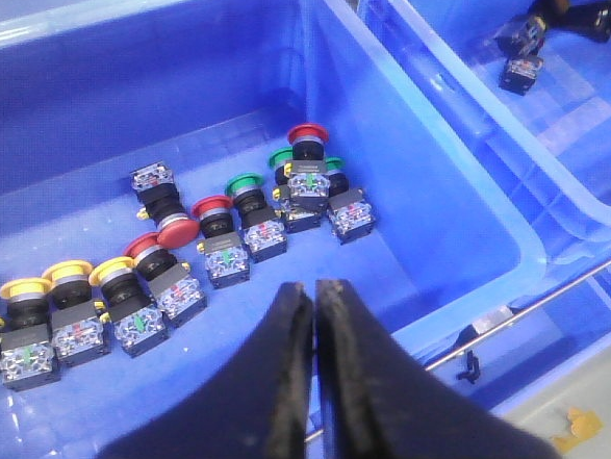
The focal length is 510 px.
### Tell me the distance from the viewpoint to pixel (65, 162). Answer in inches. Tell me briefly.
The distance between the lens and pixel (65, 162) is 18.8 in.

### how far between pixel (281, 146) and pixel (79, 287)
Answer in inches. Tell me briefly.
A string stretched from pixel (281, 146) to pixel (79, 287) would measure 9.2 in.

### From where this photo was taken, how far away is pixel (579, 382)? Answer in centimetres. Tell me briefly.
In camera coordinates, pixel (579, 382) has a depth of 121.9 cm.

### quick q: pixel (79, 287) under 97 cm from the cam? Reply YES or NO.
YES.

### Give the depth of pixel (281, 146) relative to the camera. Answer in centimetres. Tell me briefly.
The camera sees pixel (281, 146) at a depth of 53.0 cm.

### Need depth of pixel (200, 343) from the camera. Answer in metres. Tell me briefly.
Looking through the camera, pixel (200, 343) is about 0.429 m away.

